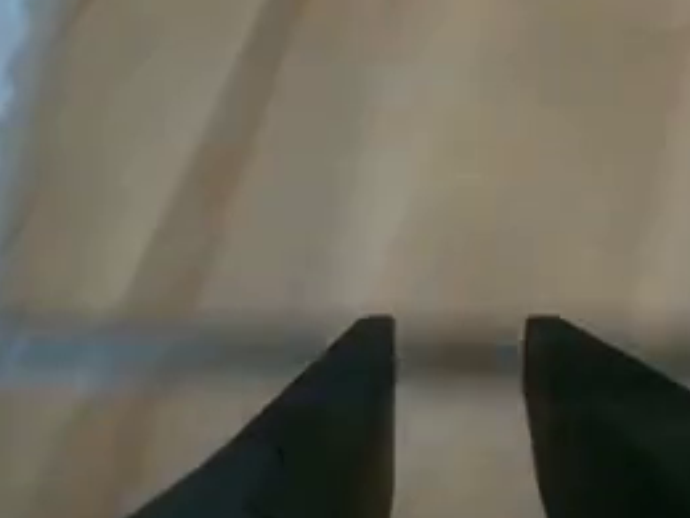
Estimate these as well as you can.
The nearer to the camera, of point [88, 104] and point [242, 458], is point [242, 458].
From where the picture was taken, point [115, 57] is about 0.178 m away.
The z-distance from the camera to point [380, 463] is 0.082 m.
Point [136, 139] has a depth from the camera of 0.171 m.
